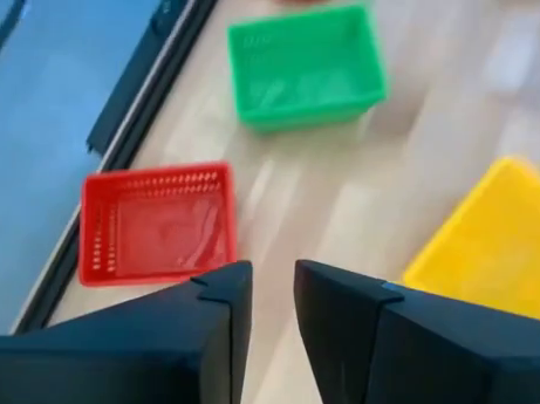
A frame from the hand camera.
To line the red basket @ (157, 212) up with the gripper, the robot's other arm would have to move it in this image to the right.
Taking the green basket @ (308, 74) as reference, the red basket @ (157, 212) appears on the left side in the photo.
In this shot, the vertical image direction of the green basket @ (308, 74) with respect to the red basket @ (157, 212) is up.
